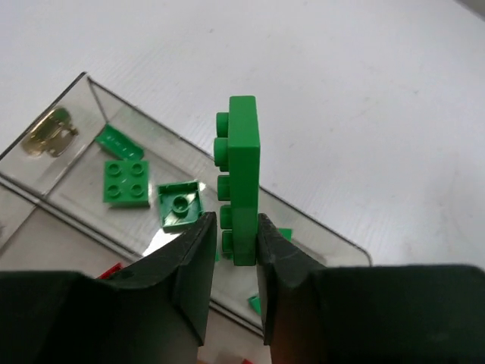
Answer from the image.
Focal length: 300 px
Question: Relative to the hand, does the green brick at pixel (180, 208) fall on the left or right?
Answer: left

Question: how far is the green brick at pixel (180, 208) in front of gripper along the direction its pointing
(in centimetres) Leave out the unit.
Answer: 4.2

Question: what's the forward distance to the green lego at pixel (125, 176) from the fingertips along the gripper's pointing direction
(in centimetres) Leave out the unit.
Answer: 5.9

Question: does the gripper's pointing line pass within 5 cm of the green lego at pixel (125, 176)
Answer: No.

